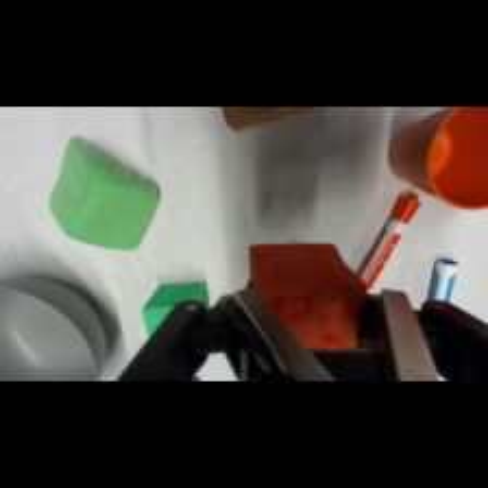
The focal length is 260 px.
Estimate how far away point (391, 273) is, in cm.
29.6
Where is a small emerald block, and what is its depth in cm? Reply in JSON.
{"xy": [175, 295], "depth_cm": 28.7}
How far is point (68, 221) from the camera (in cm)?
24.2
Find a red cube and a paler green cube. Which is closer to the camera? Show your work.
Red cube: at (306, 293), depth ≈ 12.0 cm
Paler green cube: at (103, 208), depth ≈ 24.3 cm
Depths: 12.0 < 24.3
Answer: red cube
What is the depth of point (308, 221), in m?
0.282
